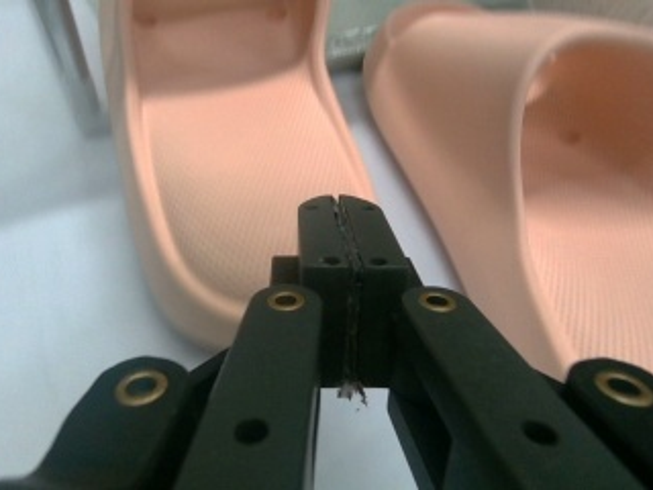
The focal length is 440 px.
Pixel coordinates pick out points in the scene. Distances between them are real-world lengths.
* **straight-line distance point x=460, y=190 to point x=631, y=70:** 8 centimetres
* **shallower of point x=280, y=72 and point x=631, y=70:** point x=631, y=70
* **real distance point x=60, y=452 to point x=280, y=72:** 19 centimetres
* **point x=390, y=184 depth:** 21 centimetres
